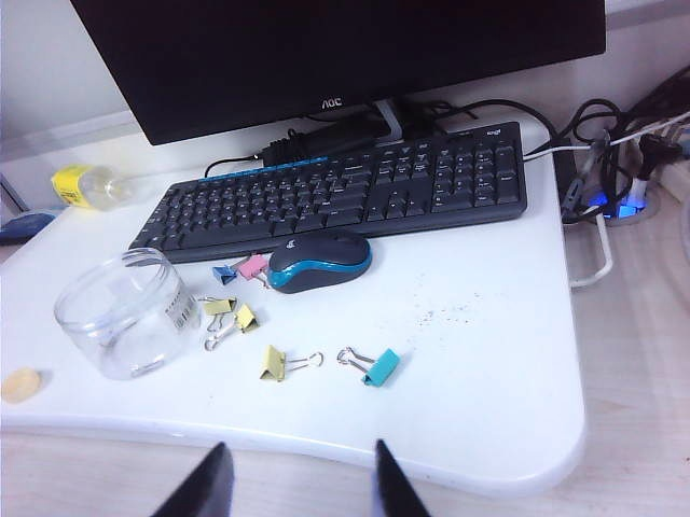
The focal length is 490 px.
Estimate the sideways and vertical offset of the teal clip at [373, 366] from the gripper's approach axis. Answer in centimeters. Move 2.0 centimeters to the right and 15.3 centimeters down.
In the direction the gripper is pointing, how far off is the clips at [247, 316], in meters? About 0.269 meters.
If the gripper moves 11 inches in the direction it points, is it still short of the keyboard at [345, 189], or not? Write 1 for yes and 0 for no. 1
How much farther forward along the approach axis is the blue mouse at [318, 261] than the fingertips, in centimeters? Around 29.6 centimeters forward.
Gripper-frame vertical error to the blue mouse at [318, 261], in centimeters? You'd move 14.2 centimeters down.
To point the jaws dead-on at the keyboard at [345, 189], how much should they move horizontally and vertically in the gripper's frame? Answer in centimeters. The in-plane displacement from the gripper axis to the keyboard at [345, 189] amounts to 0.6 centimeters to the left and 12.6 centimeters down.
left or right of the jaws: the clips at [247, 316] Left for the clips at [247, 316].
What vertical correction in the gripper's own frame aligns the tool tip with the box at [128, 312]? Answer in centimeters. The up/down offset of the box at [128, 312] from the tool axis, in the end effector's frame, is 15.8 centimeters down.
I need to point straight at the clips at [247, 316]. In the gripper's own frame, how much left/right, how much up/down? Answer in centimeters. In the end effector's frame, pointing the fingers straight at the clips at [247, 316] calls for a shift of 8.6 centimeters to the left and 18.2 centimeters down.
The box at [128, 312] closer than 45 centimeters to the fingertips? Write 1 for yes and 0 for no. 1
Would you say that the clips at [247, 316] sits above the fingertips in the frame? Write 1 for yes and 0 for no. 1.
